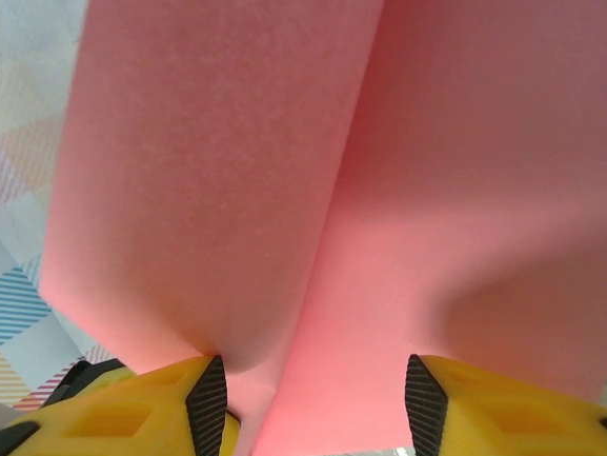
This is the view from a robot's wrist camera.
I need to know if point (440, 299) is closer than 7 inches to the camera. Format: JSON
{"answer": true}
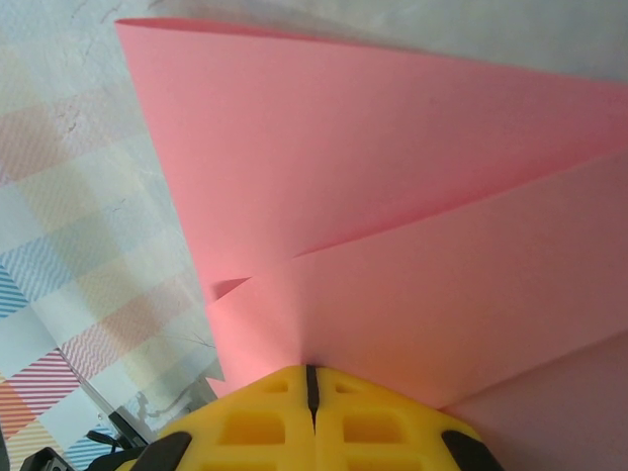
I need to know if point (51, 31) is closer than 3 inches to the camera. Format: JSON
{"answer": false}
